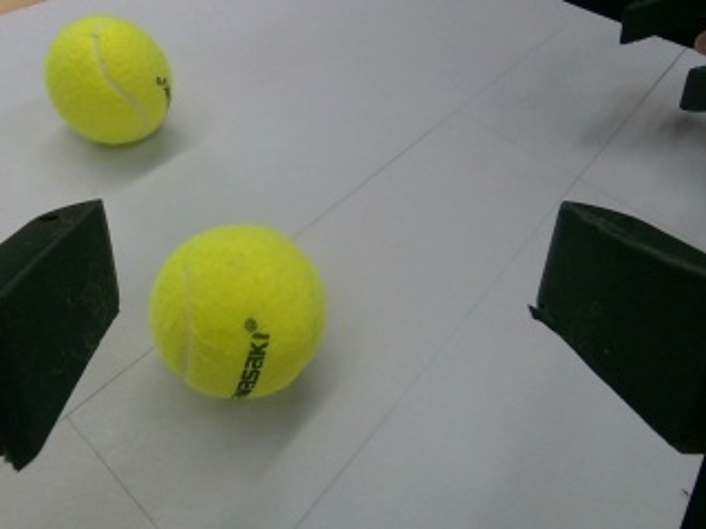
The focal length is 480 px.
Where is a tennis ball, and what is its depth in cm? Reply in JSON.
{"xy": [237, 292], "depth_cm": 15.4}
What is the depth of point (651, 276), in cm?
7.0
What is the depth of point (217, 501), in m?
0.164
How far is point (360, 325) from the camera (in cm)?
21.7
